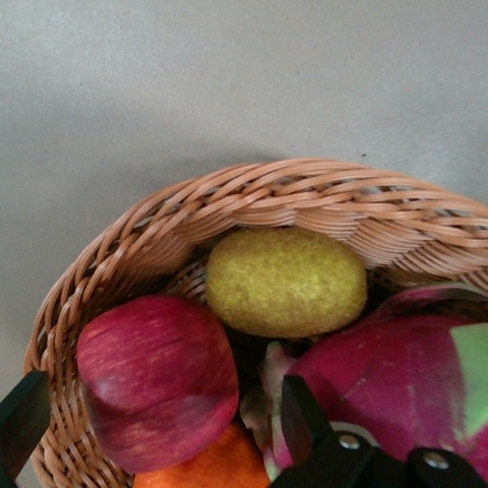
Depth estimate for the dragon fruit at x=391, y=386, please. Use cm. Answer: About 12.6cm.
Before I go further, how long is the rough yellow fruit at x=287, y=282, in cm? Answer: About 6.3cm.
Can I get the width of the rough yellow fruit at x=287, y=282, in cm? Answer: About 4.5cm.
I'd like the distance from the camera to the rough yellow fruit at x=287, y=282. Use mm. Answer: About 149mm.
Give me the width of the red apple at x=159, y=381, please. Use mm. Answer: About 61mm.
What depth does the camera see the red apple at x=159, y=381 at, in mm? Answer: About 146mm.
